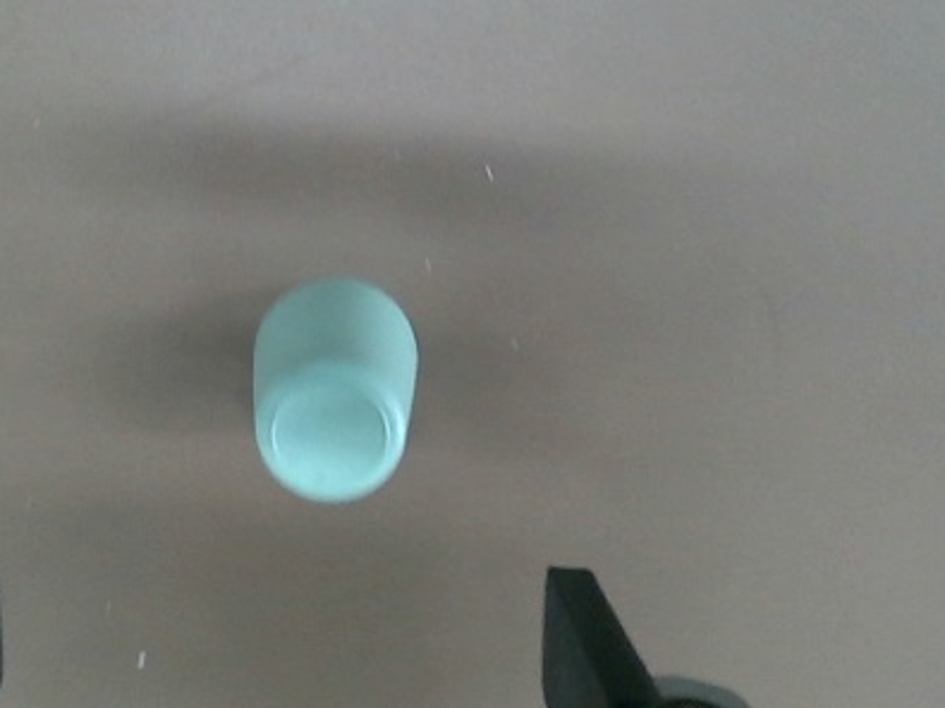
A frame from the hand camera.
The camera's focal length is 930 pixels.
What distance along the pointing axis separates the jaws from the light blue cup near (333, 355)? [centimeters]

Around 18.4 cm.

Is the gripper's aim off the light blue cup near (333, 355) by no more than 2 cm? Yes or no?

Yes.

